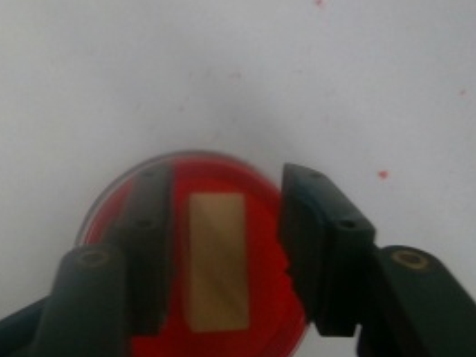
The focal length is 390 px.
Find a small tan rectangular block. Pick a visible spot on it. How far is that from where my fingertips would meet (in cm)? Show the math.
Where the fingertips would meet: pixel (226, 208), depth ≈ 11.2 cm
Small tan rectangular block: pixel (217, 296), depth ≈ 12.3 cm
Forward = object depth − fingertip depth = 12.3 − 11.2 = 1.1 cm
Right of the fingertips ≈ -0.2 cm
Down from the fingertips ≈ 2.8 cm
Total distance = √(forward² + right² + down²) = √(1.1² + (-0.2)² + 2.8²) = 3.0 cm
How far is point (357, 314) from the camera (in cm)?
7.6
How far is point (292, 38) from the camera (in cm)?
15.8
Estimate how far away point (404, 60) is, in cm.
16.7
